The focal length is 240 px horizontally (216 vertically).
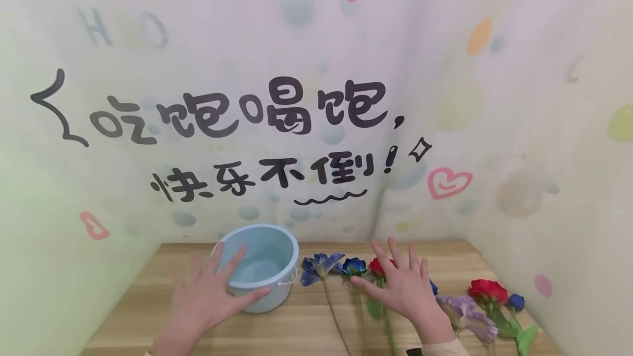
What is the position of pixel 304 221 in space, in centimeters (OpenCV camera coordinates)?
(-4.1, 14.5, 71.7)

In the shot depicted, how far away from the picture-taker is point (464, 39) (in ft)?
1.507

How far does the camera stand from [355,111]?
50.4 centimetres

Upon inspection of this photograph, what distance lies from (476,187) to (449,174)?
92 mm

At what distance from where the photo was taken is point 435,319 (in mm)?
354

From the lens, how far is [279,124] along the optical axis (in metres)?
0.522

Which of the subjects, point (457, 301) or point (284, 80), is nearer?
point (284, 80)

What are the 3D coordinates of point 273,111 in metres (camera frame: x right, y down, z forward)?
(-0.095, -0.157, 0.508)

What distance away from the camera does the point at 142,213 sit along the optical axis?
0.651m

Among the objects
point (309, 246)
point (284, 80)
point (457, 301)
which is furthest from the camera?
point (309, 246)

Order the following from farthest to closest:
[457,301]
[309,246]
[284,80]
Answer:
[309,246], [457,301], [284,80]

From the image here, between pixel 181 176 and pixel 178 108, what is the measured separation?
18.4 centimetres

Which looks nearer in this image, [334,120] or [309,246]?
[334,120]

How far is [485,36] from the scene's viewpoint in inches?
18.57

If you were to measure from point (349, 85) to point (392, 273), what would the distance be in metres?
0.412

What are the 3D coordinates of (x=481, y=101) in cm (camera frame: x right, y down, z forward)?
(38.4, -19.7, 55.4)

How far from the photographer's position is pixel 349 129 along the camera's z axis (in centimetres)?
52.9

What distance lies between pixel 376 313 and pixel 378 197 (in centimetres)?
31.8

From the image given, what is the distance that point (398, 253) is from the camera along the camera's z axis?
50.0 centimetres

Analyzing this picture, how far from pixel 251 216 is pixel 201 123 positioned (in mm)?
320

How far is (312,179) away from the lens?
0.612m

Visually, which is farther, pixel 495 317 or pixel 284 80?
pixel 495 317

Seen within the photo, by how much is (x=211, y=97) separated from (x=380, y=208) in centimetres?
54.4
